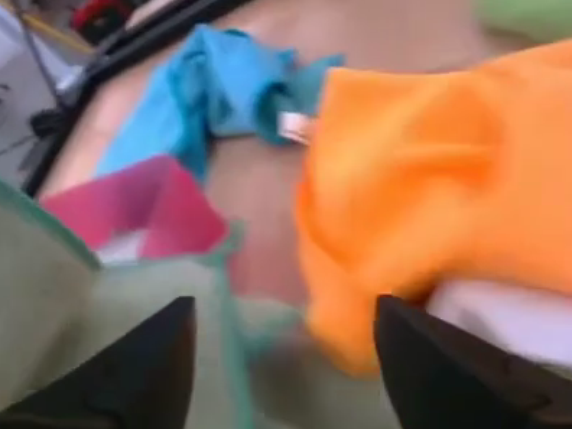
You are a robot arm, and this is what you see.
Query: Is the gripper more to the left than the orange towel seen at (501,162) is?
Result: Yes.
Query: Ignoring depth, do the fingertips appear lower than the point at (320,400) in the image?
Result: No.
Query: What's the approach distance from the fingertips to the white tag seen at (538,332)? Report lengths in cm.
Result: 2.6 cm.
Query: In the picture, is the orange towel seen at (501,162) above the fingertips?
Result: Yes.
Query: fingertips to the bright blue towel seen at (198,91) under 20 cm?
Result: No.
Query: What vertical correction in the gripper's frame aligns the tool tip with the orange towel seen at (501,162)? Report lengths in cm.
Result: Up: 2.5 cm.
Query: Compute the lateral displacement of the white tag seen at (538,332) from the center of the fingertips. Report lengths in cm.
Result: Right: 7.8 cm.
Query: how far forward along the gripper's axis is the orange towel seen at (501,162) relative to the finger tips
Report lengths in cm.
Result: 6.7 cm.
